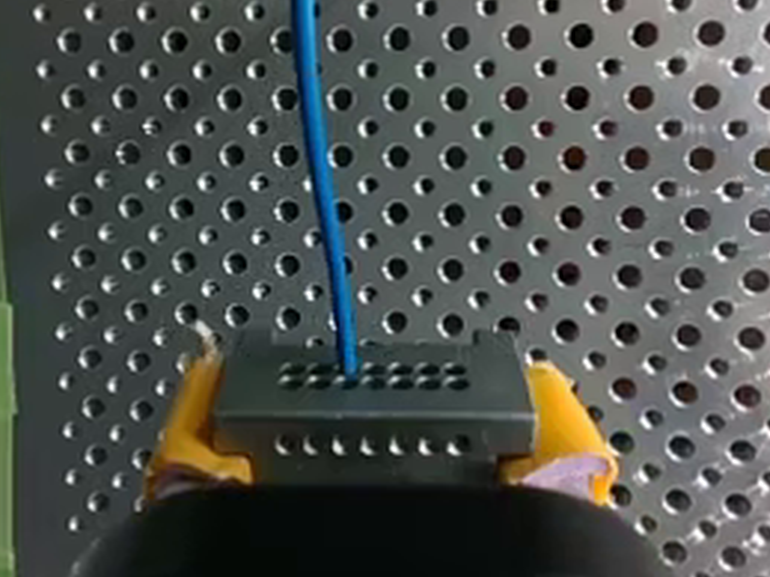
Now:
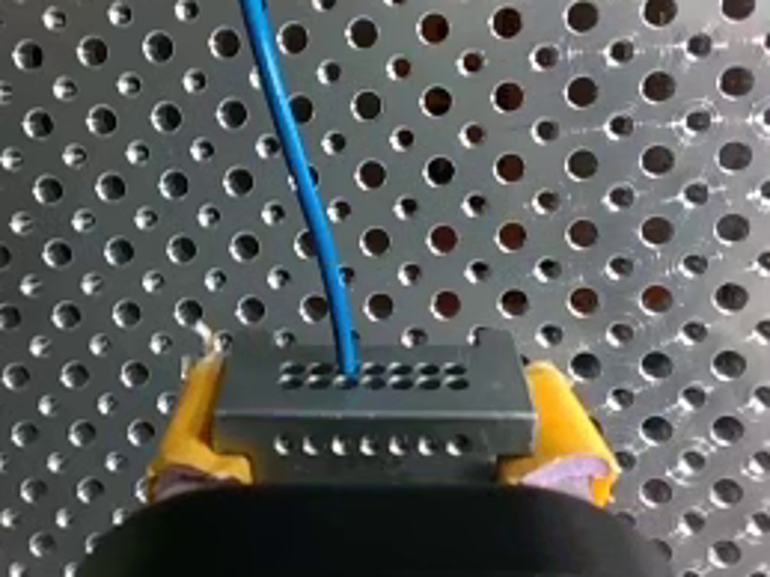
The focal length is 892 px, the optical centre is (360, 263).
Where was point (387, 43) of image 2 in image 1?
[474, 109]
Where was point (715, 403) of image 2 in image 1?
[732, 427]
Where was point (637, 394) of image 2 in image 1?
[666, 415]
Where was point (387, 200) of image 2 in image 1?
[465, 236]
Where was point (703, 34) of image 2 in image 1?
[741, 119]
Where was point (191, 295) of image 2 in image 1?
[292, 304]
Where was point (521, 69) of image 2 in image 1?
[586, 137]
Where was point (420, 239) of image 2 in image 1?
[489, 270]
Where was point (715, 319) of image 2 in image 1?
[736, 357]
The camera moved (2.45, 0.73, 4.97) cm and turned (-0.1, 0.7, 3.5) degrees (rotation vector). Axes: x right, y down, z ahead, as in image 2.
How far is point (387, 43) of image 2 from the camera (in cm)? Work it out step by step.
In image 1: (474, 109)
Lens distortion: small
Corrected for the turn = (474, 109) rotated by (0.1, -0.7, -3.5) degrees = (453, 101)
Disparity in x = 453 − 387 = 66 px
Pixels from centre = 453 − 360 = 93 px
Depth = (focal length × move right − pixels from centre × move ahead) ÷ disparity = (892 × 2.45 − 93 × 4.97) ÷ 66 = (2185.4 − 462.21) ÷ 66 = 1723.19 ÷ 66 = 26.1 cm
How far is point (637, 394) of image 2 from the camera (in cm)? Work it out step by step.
In image 1: (666, 415)
Lens distortion: small
Corrected for the turn = (666, 415) rotated by (0.1, -0.7, -3.5) degrees = (662, 394)
Disparity in x = 662 − 637 = 25 px
Pixels from centre = 662 − 360 = 302 px
Depth = (focal length × move right − pixels from centre × move ahead) ÷ disparity = (892 × 2.45 − 302 × 4.97) ÷ 25 = (2185.4 − 1500.94) ÷ 25 = 684.46 ÷ 25 = 27.4 cm
